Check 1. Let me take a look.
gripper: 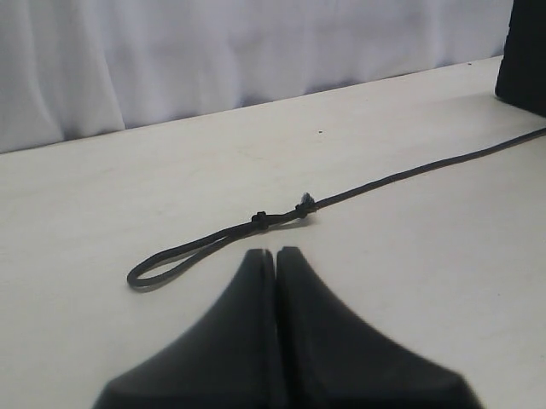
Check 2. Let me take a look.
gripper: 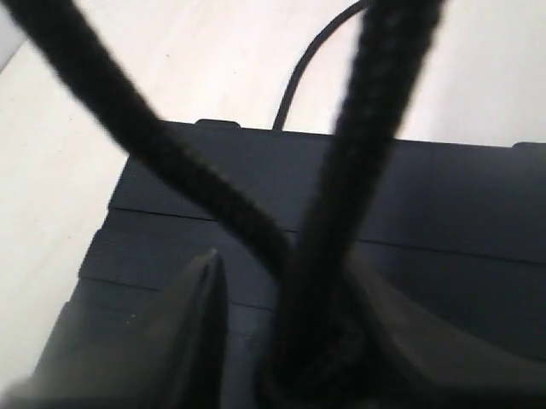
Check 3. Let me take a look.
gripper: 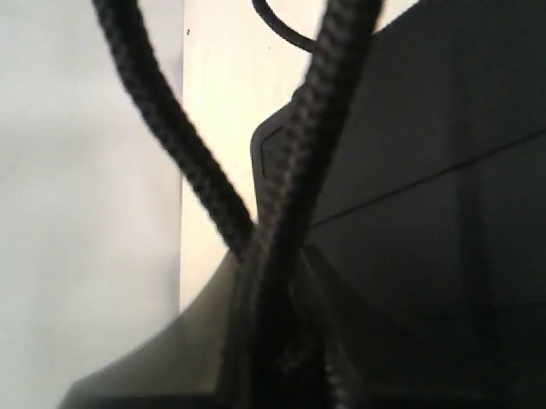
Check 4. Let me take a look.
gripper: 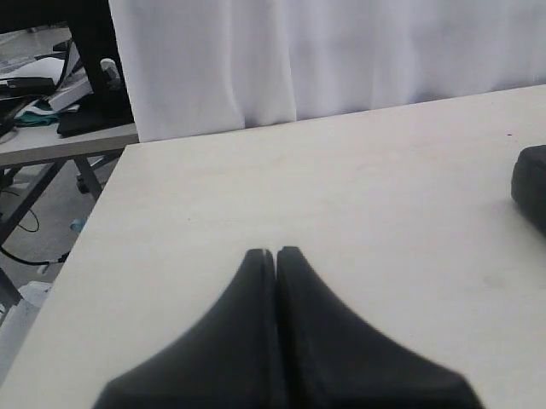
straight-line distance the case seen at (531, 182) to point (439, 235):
9.3 centimeters.
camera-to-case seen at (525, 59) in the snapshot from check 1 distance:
62.3 centimeters.
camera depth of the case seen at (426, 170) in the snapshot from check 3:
12.3 centimeters.
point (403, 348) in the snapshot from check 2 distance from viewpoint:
6.5 centimeters.
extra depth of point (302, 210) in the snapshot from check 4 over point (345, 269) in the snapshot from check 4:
8.7 centimeters.
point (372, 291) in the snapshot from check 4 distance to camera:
36.1 centimeters.
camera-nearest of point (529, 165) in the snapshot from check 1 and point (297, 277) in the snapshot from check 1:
Point (297, 277) in the snapshot from check 1.
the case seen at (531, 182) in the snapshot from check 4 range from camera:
39.0 centimeters.
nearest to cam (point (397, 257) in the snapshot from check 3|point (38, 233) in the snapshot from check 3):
Point (397, 257) in the snapshot from check 3.
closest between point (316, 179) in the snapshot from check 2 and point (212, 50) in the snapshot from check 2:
Point (316, 179) in the snapshot from check 2.
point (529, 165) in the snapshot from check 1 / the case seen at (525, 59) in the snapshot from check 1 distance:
19.9 centimeters.
